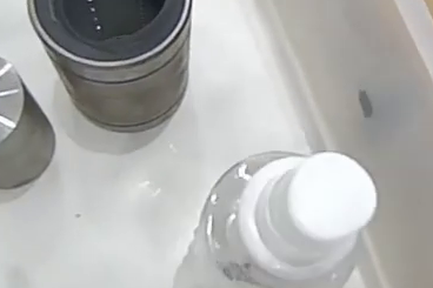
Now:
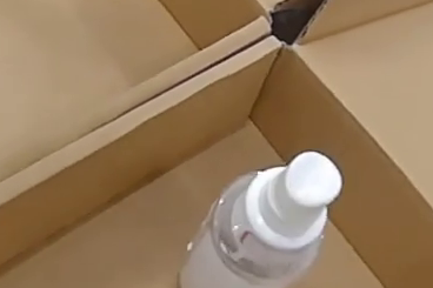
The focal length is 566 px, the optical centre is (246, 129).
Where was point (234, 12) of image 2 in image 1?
out of view
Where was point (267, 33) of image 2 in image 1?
out of view
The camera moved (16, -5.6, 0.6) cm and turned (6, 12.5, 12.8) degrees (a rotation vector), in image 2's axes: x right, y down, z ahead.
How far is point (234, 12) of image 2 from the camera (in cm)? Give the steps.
Same point in image 1: out of view, so can't triangulate
Depth by eye ≈ 29.2 cm
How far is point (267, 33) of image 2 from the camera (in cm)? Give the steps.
Same point in image 1: out of view, so can't triangulate
Depth by eye ≈ 26.8 cm
